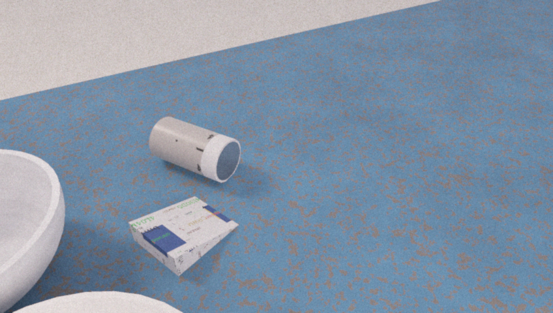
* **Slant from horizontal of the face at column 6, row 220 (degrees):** 42 degrees
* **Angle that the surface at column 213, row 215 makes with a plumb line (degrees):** 72 degrees
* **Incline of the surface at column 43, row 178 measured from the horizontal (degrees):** 81 degrees
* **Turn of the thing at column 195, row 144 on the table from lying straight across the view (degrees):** 29 degrees
